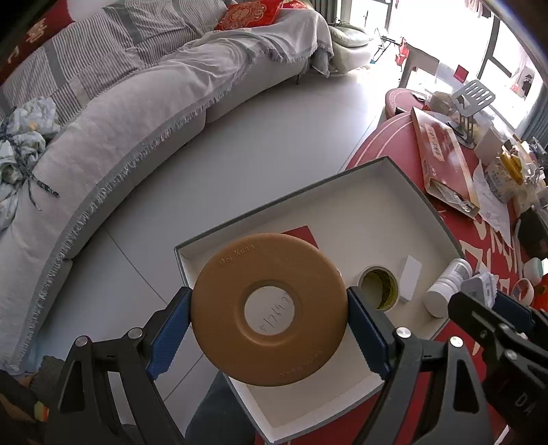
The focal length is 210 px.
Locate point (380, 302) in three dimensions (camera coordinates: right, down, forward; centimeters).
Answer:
(11.1, 6.9, 18.2)

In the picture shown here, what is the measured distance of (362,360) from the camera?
0.531 feet

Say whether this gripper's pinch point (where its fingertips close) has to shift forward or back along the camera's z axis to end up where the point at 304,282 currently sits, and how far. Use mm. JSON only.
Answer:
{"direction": "back", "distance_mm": 29}

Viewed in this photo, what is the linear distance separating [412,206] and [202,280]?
10.26 inches

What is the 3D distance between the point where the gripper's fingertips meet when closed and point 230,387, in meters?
0.09

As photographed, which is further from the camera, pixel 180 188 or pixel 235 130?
pixel 235 130

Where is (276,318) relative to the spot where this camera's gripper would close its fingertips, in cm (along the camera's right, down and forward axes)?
(0.7, 4.4, 5.5)

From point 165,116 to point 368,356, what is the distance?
0.74 meters

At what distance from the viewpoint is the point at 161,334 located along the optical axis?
7.0 centimetres

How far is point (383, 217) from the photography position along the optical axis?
0.23 m

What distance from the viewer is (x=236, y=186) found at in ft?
2.68

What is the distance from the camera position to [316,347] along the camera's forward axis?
9.0cm

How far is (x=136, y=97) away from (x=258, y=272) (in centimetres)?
68.2

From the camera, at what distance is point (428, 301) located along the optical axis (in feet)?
0.56

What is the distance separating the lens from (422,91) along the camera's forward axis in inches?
46.83

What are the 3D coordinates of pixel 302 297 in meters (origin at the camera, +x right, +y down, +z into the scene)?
(0.017, 0.031, 0.099)

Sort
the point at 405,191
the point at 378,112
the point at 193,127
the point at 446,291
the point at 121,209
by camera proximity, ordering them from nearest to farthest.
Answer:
the point at 446,291
the point at 405,191
the point at 193,127
the point at 121,209
the point at 378,112

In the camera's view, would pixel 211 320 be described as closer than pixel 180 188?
Yes

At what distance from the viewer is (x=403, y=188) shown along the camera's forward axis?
0.23 meters

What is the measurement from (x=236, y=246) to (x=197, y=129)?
81.1cm

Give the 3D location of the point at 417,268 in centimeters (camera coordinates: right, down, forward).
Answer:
(16.5, 3.8, 19.0)

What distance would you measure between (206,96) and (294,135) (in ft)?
1.64

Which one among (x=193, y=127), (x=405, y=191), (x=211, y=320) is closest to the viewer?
(x=211, y=320)

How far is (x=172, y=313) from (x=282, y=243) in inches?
2.49

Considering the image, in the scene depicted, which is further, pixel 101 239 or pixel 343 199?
pixel 101 239

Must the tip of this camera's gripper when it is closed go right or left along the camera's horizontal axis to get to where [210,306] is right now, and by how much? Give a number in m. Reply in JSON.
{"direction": "left", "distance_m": 0.029}

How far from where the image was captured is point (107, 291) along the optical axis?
615 mm
